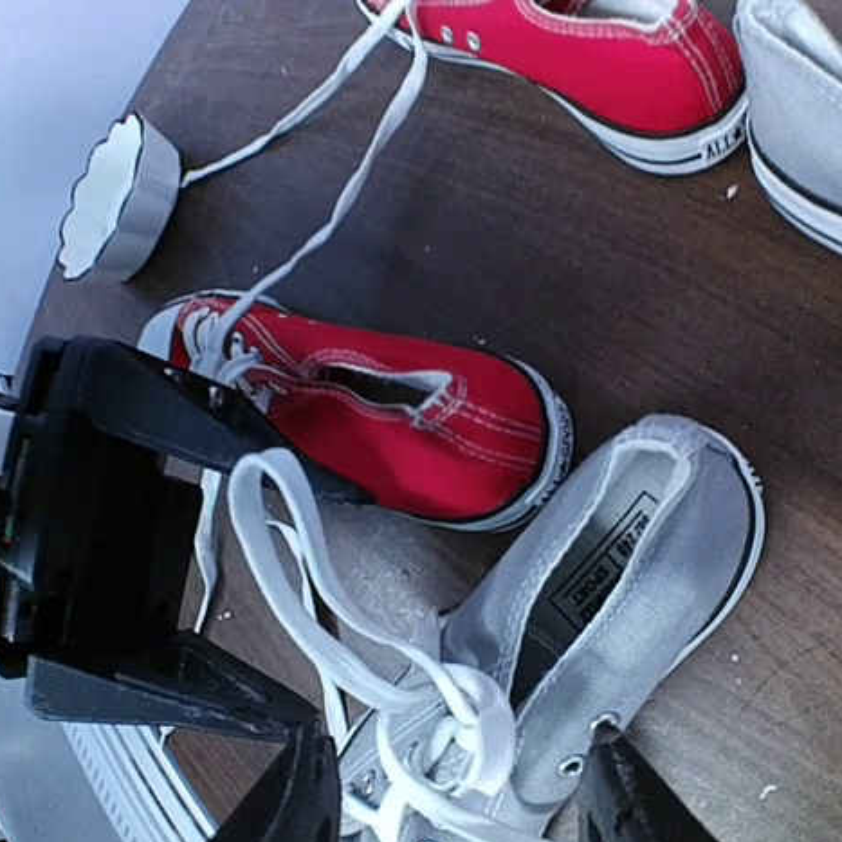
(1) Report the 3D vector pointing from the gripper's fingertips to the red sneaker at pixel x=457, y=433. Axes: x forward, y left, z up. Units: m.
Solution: 0.071, -0.001, 0.053
